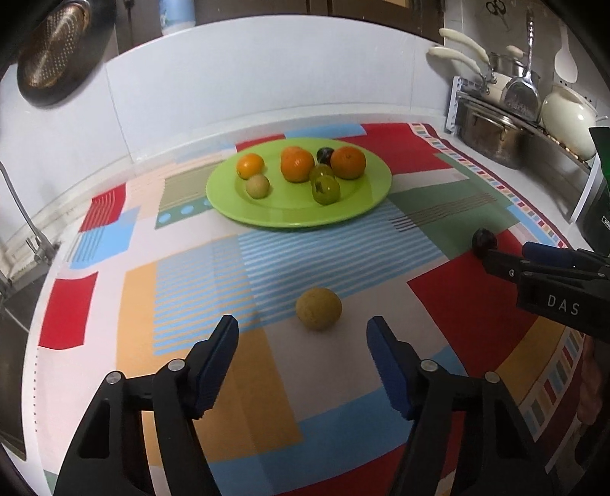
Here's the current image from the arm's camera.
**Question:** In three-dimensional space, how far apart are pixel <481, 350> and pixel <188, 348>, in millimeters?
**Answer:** The segment joining pixel <481, 350> and pixel <188, 348> has a length of 208 millimeters.

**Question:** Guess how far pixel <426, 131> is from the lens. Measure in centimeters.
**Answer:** From the viewpoint of this photo, pixel <426, 131> is 41.3 centimeters away.

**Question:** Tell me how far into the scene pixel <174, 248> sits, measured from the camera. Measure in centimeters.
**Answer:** In camera coordinates, pixel <174, 248> has a depth of 20.8 centimeters.

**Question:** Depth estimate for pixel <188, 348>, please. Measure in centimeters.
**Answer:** The camera is separated from pixel <188, 348> by 13.9 centimeters.

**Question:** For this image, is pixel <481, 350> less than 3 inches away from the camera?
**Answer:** no

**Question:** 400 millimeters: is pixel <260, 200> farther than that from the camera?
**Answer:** no

